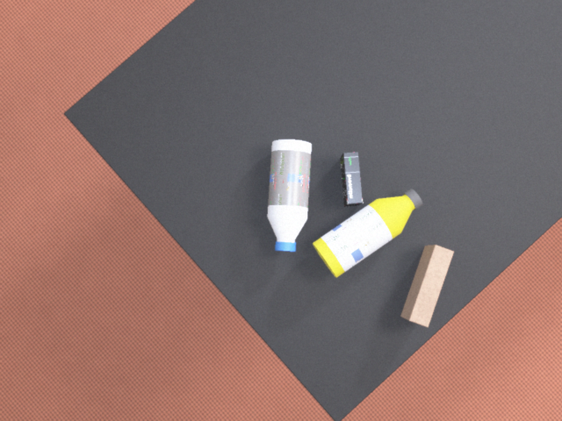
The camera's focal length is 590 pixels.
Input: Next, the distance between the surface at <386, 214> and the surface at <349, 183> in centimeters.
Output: 7.1 centimetres
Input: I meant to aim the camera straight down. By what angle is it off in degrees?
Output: 4°
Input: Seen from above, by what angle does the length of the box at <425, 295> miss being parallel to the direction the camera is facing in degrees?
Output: 21°
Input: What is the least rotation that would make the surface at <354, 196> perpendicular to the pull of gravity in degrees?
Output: 0°
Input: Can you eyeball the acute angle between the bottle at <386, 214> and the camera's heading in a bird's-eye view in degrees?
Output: 56°
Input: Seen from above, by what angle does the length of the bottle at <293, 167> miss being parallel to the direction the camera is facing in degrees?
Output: 4°
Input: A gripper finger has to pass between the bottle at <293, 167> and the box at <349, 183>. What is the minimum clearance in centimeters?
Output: 4.7 centimetres
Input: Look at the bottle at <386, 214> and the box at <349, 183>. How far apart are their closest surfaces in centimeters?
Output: 0.7 centimetres
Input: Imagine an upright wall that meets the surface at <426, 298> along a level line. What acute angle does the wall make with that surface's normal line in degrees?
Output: 0°
